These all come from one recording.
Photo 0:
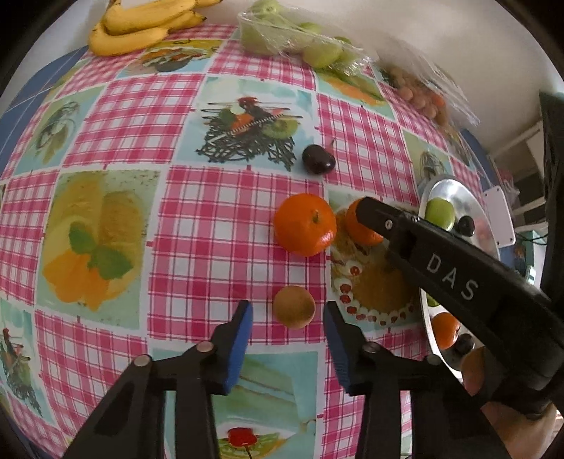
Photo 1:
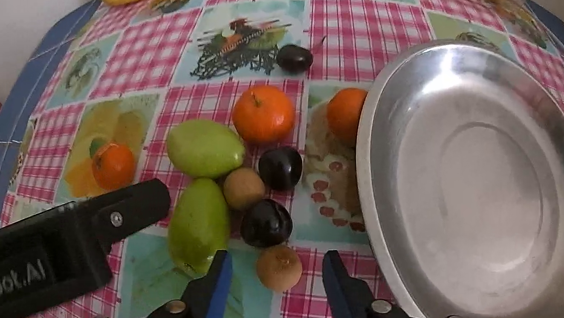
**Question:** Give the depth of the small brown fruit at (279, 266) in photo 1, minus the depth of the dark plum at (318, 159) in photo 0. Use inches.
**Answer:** -0.8 inches.

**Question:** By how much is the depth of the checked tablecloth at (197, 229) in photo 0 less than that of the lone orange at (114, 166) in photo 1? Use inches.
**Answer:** 1.2 inches.

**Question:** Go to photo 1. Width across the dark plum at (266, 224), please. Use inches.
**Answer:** 1.2 inches.

